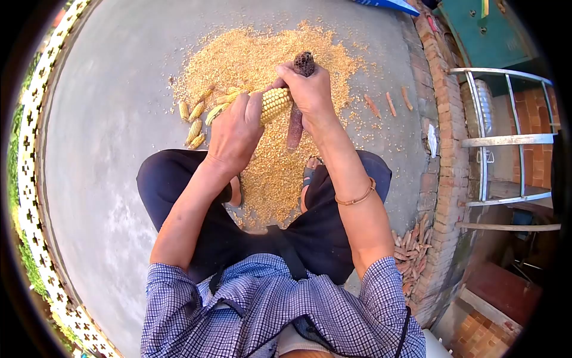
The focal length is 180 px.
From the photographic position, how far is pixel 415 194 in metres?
0.848

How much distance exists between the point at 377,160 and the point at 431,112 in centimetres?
91.9

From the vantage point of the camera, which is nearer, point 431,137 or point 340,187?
point 340,187

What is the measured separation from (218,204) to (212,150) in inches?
8.37

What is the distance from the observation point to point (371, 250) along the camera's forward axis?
26.3cm

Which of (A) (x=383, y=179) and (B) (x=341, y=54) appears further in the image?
(B) (x=341, y=54)

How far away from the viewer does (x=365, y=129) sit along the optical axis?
793 mm

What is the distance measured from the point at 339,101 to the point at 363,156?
0.543 metres

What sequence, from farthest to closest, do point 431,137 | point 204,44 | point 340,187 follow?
point 431,137
point 204,44
point 340,187

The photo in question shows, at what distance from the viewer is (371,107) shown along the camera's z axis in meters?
0.778

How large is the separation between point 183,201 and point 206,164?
0.236ft

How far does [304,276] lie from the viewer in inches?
13.57

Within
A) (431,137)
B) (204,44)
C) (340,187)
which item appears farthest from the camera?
(431,137)

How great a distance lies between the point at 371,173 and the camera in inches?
12.47

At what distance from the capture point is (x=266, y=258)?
1.186 feet

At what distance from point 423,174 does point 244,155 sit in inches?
40.31

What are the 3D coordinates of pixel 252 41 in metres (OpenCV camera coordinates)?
(-0.168, -0.669, 0.712)

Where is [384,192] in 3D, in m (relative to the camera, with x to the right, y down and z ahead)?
(0.193, 0.031, 0.324)

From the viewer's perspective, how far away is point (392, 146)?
809mm

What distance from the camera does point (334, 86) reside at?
2.507 ft

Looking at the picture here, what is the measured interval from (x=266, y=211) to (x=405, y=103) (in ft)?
2.998

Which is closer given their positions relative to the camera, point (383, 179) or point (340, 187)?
point (340, 187)

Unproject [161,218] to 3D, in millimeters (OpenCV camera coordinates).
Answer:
(-236, 78, 281)
